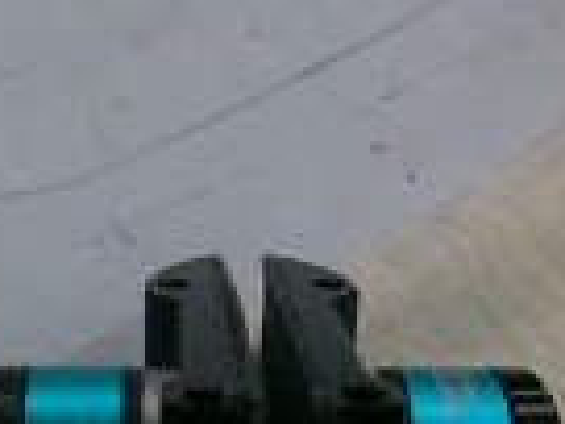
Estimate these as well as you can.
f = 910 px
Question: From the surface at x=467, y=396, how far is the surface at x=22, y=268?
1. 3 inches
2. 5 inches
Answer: 1

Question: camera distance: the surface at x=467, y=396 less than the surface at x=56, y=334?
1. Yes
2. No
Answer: 1

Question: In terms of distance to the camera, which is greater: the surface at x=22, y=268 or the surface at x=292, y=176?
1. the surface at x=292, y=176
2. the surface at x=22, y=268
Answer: 1

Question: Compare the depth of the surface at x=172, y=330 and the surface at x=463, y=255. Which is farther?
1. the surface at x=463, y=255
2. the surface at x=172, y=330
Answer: 1

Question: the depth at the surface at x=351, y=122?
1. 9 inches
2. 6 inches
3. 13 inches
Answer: 2

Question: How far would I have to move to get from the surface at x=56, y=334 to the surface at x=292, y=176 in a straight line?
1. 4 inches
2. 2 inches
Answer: 2

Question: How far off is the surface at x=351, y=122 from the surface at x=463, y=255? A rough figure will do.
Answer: 1 inch

